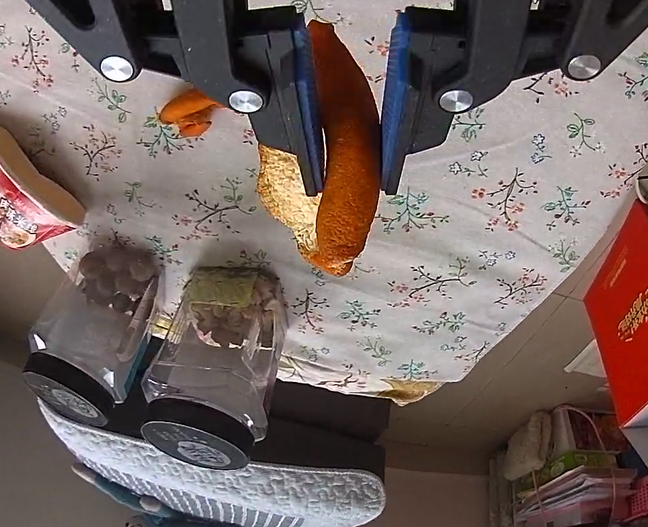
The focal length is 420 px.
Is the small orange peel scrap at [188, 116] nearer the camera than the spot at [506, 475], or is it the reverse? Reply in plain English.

Looking at the small orange peel scrap at [188, 116] and the spot at [506, 475], the camera sits closer to the small orange peel scrap at [188, 116].

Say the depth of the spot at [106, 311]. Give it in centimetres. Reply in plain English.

The camera sees the spot at [106, 311] at a depth of 34 cm.

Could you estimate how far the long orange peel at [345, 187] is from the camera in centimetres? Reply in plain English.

From the viewpoint of this photo, the long orange peel at [345, 187] is 11 cm away.

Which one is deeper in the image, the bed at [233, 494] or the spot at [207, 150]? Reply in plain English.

When the spot at [207, 150] and the bed at [233, 494] are compared by camera distance, the farther is the bed at [233, 494].

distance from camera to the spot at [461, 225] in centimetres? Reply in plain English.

The picture puts the spot at [461, 225] at a depth of 32 cm.

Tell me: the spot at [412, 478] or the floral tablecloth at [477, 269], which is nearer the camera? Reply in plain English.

Out of the spot at [412, 478] and the floral tablecloth at [477, 269], closest to the camera is the floral tablecloth at [477, 269].

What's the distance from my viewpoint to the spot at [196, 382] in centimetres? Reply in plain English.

From the lens, the spot at [196, 382] is about 30 cm away.

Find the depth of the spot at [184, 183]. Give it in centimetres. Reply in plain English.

Along the camera's viewing axis, the spot at [184, 183] is 33 cm out.

